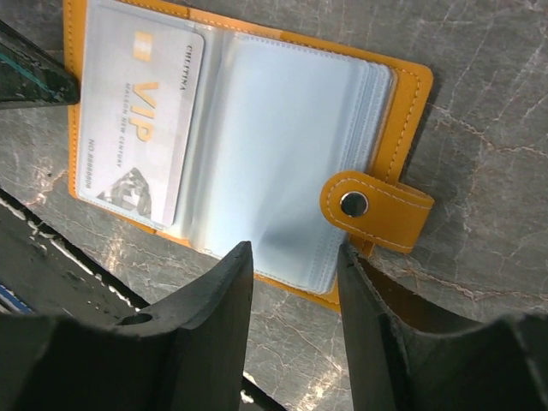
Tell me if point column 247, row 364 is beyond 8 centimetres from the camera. Yes.
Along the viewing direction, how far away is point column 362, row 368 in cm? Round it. Roughly 9 centimetres.
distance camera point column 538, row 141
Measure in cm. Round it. Roughly 12 centimetres.
